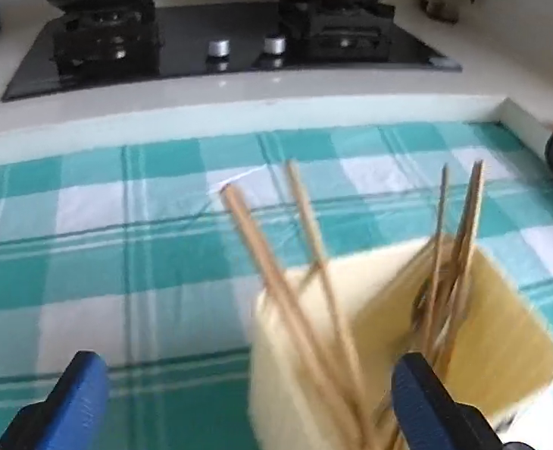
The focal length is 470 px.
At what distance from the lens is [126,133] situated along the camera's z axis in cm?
57.2

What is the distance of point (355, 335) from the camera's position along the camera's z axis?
1.063 ft

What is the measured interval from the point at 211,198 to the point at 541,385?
389mm

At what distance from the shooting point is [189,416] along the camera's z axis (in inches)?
12.70

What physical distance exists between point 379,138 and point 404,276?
37.1 centimetres

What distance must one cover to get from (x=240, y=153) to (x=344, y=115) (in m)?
0.165

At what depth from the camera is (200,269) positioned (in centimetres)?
43.9

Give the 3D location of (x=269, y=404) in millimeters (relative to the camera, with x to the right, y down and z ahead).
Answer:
(-3, 105, 261)

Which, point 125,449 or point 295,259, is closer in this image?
point 125,449

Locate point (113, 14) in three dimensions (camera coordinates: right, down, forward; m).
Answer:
(-0.277, -0.366, 0.719)

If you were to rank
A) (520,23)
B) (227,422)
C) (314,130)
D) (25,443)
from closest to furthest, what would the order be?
(25,443), (227,422), (314,130), (520,23)

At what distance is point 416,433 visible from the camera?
92mm

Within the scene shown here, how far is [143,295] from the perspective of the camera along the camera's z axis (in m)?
0.410

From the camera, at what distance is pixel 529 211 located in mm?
549

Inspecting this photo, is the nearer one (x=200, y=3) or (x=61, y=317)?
(x=61, y=317)

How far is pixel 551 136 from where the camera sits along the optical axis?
60.8 cm

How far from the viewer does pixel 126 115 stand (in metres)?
0.557

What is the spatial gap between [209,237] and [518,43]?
2.827 ft

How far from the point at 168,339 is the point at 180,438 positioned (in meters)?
0.092

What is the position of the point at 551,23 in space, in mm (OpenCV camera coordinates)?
(578, -419, 791)

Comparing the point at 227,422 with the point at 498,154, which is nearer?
the point at 227,422

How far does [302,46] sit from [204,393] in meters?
0.616

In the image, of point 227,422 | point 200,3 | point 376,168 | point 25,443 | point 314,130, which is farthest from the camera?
point 200,3
